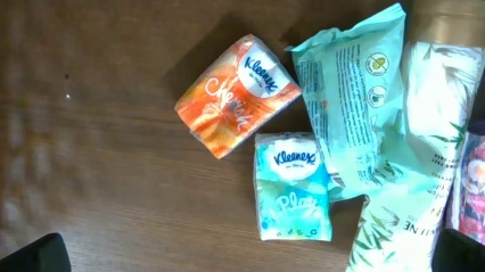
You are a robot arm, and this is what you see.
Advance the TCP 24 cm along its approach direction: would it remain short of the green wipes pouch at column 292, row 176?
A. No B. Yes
A
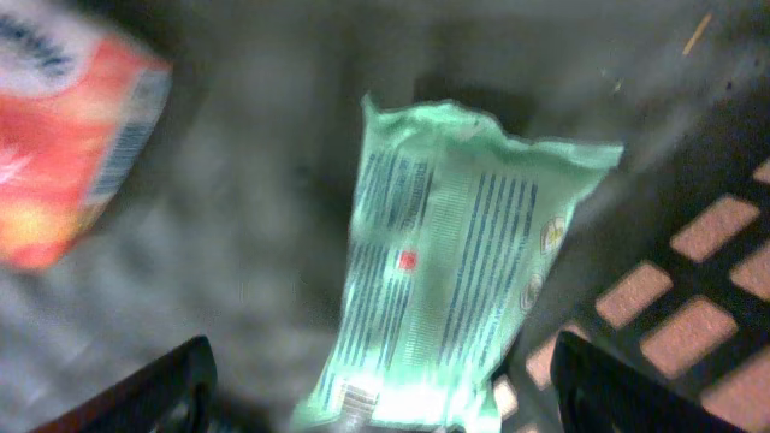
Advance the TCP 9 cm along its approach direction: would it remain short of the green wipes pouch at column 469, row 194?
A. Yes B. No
B
